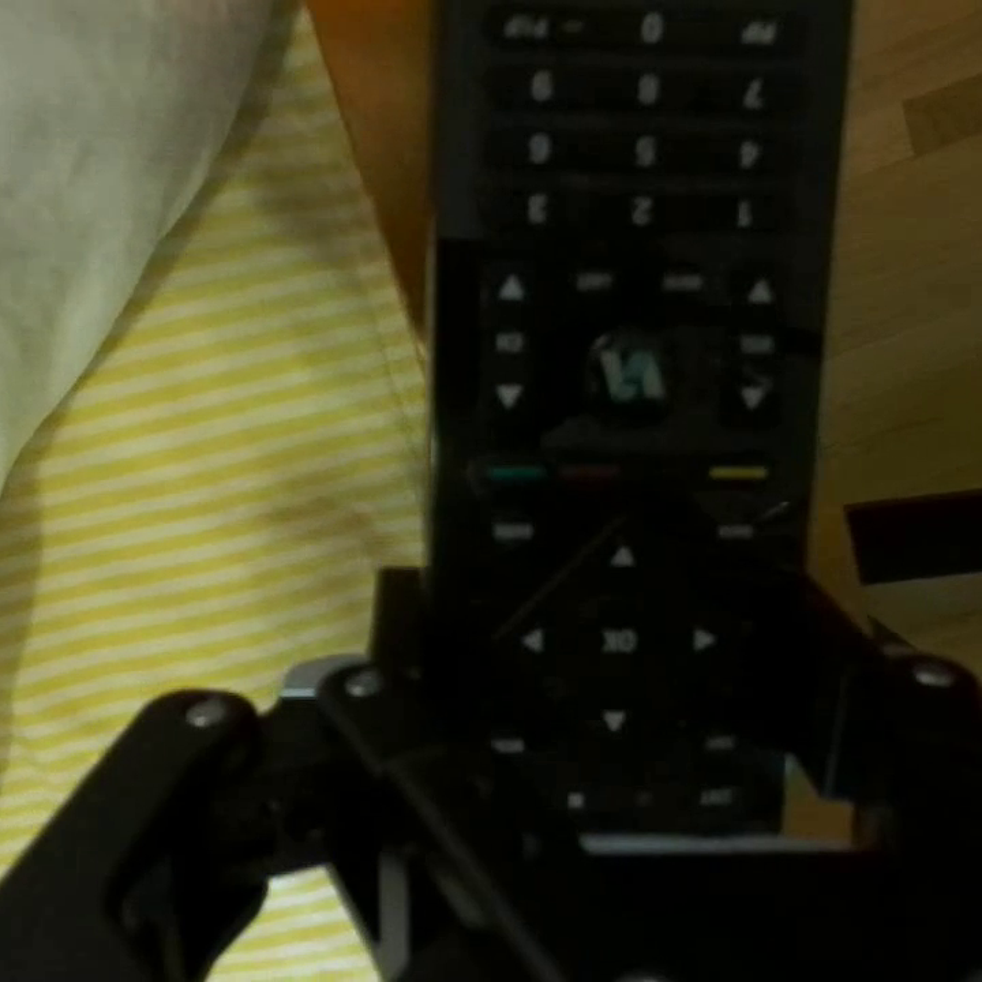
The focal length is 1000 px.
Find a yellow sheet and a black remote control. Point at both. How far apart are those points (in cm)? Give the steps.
Yellow sheet: pixel (182, 547), depth ≈ 28.0 cm
Black remote control: pixel (637, 127), depth ≈ 13.5 cm
Offset across the image ≈ 11.4 cm
Depth offset = 28.0 - 13.5 = 14.5 cm
Straight-line distance = √(offset across the image² + depth offset²) = √(11.4² + 14.5²) = 18.4 cm
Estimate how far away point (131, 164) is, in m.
0.20
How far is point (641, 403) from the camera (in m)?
0.14
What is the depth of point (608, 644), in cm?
14.8
